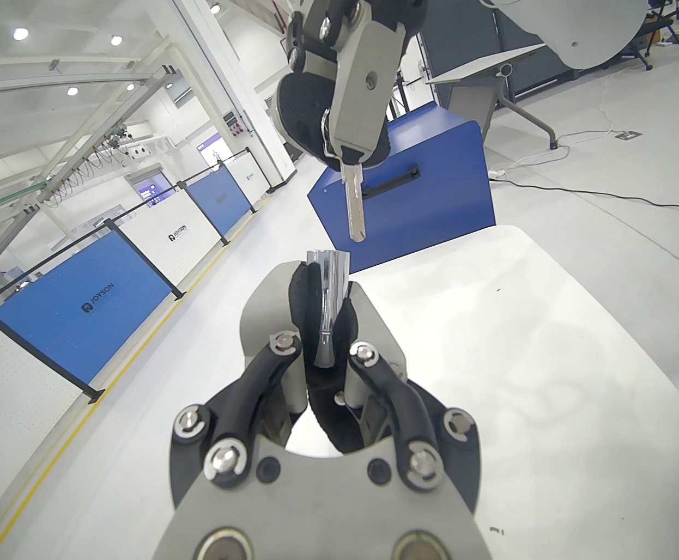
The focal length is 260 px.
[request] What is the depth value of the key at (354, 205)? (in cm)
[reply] 12.8 centimeters.
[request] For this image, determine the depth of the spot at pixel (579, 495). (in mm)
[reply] 211 millimeters.
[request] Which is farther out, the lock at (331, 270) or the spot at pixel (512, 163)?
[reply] The spot at pixel (512, 163).
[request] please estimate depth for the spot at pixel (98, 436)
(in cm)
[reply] 167.0 centimeters.
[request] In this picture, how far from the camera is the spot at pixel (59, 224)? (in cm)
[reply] 403.6 centimeters.
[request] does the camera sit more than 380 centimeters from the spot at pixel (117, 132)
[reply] Yes.
